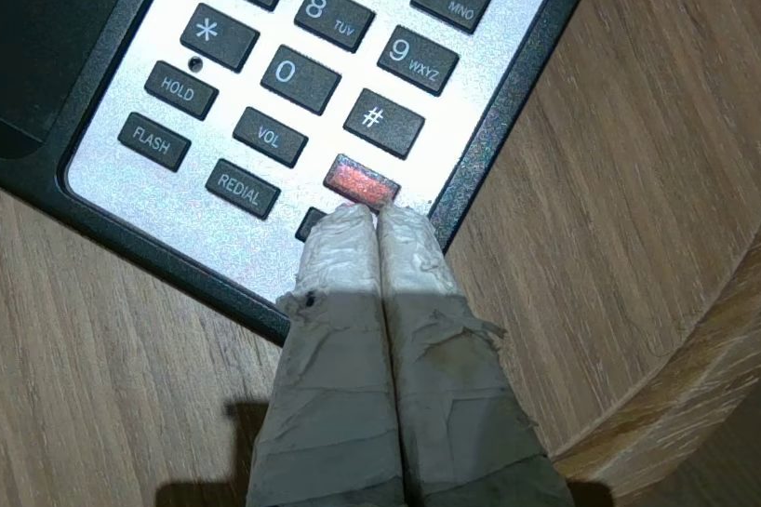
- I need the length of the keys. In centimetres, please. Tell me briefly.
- 1.5 cm, roughly.
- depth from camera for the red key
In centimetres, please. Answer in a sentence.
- The red key sits about 12.7 cm away.
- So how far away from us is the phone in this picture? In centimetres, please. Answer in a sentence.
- That's 14.0 cm.
